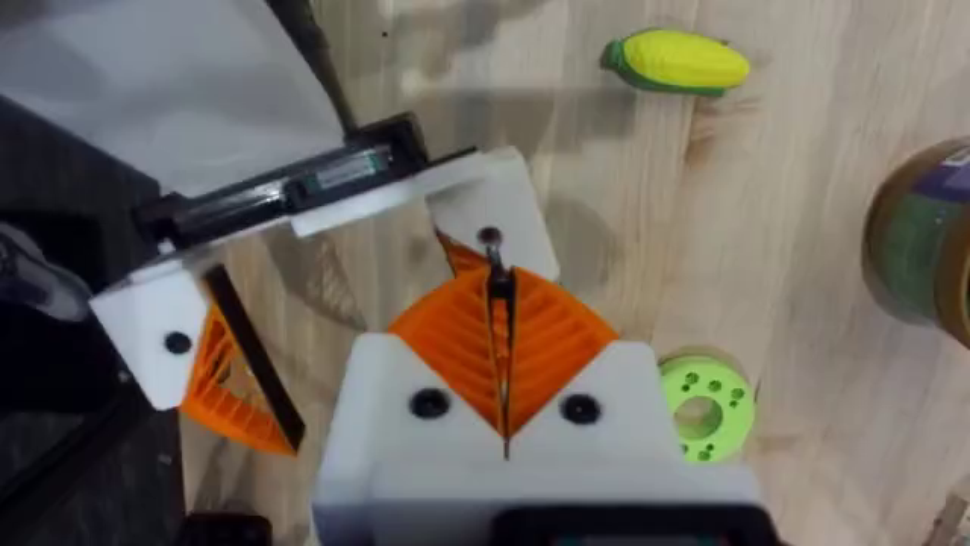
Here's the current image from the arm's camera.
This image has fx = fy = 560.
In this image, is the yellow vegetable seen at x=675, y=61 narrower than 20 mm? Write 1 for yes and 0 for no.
0
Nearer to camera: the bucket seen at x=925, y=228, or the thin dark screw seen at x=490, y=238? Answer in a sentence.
Between the bucket seen at x=925, y=228 and the thin dark screw seen at x=490, y=238, the one closer to the camera is the thin dark screw.
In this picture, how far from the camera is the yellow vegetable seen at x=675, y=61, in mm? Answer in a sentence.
The distance from the camera to the yellow vegetable seen at x=675, y=61 is 336 mm.
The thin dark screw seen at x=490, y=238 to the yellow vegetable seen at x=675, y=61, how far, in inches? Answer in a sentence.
The real-world distance between the thin dark screw seen at x=490, y=238 and the yellow vegetable seen at x=675, y=61 is approximately 7.9 in.
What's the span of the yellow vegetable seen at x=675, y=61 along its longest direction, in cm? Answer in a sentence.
In real life, the yellow vegetable seen at x=675, y=61 is about 8.9 cm long.
